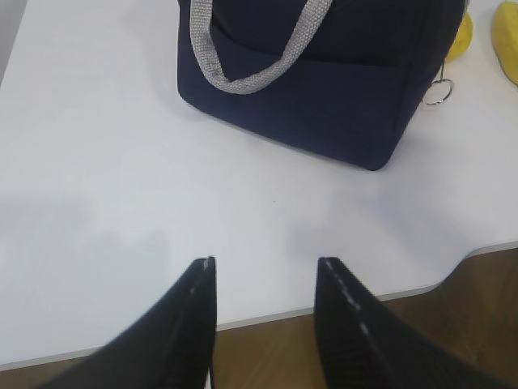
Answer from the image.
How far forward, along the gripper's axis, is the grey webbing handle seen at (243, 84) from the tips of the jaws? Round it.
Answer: 19 centimeters
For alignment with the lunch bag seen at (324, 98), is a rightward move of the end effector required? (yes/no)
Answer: yes
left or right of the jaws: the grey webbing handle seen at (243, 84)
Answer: left
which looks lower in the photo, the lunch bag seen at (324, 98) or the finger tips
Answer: the finger tips
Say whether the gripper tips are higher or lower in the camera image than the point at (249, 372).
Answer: higher
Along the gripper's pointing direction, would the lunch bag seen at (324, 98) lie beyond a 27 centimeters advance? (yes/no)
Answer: no
